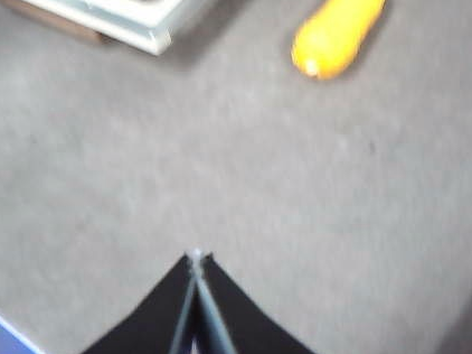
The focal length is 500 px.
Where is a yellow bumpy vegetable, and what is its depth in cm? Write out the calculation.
Position in the image: (327, 44)
Edges: (323, 5), (362, 39)
Apparent span = √((362 − 323)² + (39 − 5)²) = 52 px
Real span ≈ 4.4 cm
Distance from the camera = focal length × real span / apparent span = 500 × 4.4 / 52 = 42.3 cm
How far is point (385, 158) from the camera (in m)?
0.377
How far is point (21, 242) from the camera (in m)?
0.370
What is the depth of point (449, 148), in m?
0.376
